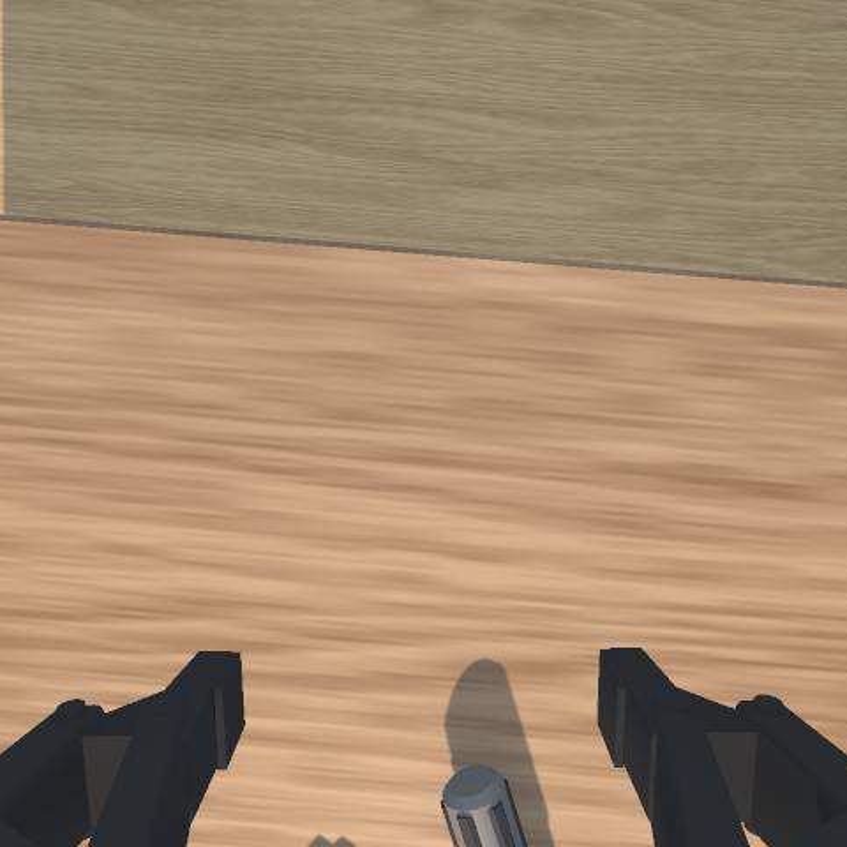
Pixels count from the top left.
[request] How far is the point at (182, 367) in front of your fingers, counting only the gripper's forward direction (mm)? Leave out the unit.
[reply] 111
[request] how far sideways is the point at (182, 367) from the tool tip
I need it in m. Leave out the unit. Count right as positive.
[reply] -0.082
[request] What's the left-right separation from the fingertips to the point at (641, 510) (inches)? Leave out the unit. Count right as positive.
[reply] 3.0
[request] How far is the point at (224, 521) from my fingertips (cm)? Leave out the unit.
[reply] 13.0
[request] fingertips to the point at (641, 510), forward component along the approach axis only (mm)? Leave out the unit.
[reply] 107
